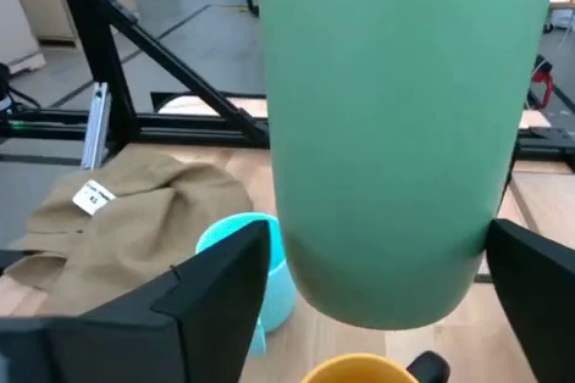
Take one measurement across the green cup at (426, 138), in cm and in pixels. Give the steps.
Actual span ≈ 5.6 cm
Edge pixels: (271, 138), (515, 138)
Apparent span = 515 − 271 = 244 px
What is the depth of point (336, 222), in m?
0.087
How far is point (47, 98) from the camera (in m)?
2.712
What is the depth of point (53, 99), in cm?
269.8
